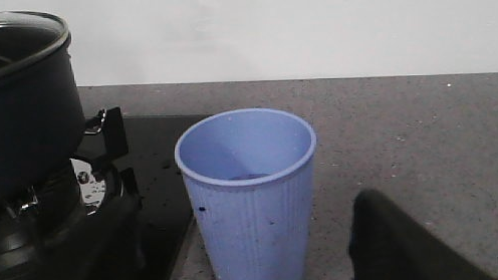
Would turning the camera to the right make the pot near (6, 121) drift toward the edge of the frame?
yes

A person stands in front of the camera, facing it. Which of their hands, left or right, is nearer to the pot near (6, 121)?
right

